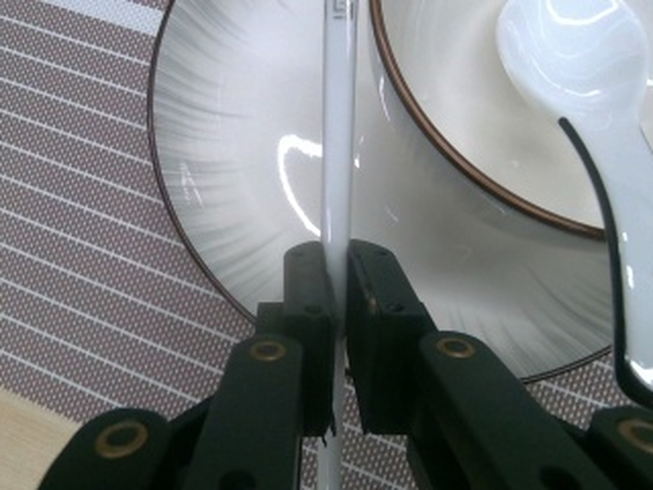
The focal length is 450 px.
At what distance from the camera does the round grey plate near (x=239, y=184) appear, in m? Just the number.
0.156

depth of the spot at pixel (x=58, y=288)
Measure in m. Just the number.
0.166

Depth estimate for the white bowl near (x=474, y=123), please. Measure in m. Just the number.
0.148

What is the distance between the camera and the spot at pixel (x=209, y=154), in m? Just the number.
0.153

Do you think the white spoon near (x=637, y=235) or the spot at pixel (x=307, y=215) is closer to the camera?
white spoon near (x=637, y=235)

